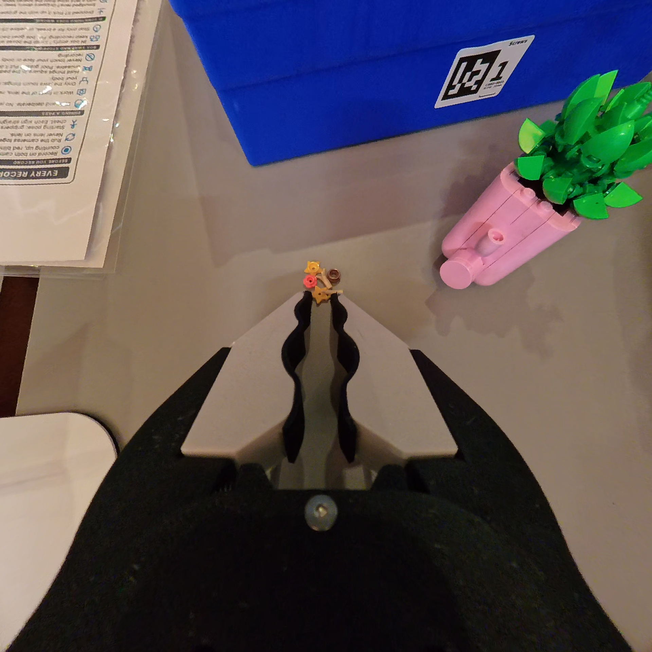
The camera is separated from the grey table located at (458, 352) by 148 mm.
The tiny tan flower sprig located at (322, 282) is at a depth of 157 mm.
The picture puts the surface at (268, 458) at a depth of 68 mm.
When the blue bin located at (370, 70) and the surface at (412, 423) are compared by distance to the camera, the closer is the surface at (412, 423).
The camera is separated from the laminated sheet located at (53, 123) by 179 mm.
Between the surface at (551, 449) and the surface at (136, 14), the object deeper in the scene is the surface at (136, 14).
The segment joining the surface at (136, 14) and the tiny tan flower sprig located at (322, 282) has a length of 247 mm.
